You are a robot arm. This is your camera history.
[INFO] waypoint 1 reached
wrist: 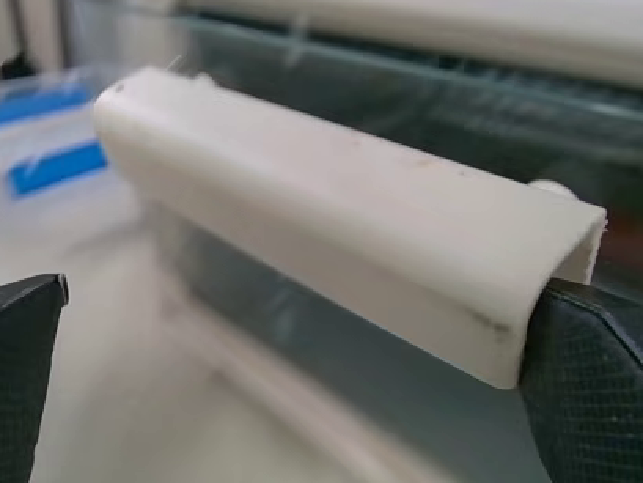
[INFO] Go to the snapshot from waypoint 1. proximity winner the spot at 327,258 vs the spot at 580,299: spot at 580,299
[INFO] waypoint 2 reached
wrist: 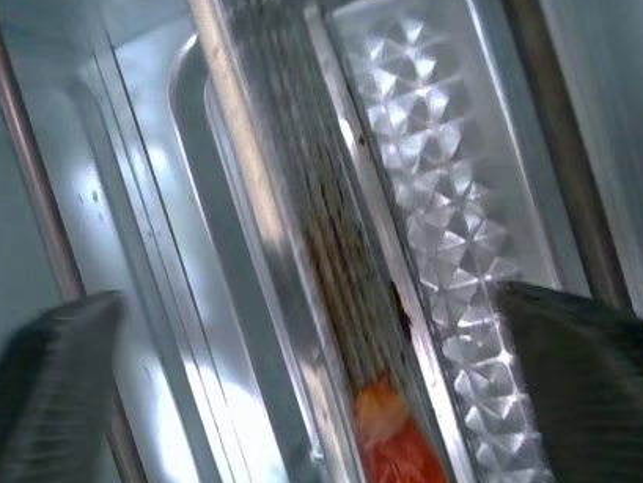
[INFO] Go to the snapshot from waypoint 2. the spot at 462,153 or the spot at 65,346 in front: spot at 65,346
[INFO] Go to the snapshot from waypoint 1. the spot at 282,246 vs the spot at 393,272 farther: spot at 282,246
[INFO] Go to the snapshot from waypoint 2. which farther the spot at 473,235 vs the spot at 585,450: spot at 473,235
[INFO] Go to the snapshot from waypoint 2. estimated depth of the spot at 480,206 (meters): 0.291
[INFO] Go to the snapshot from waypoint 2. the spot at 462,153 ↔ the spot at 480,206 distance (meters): 0.026
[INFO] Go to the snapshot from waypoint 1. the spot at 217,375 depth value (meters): 0.292
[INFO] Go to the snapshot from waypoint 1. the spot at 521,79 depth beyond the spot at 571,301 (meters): 0.065
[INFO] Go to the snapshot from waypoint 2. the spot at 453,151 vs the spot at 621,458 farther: spot at 453,151
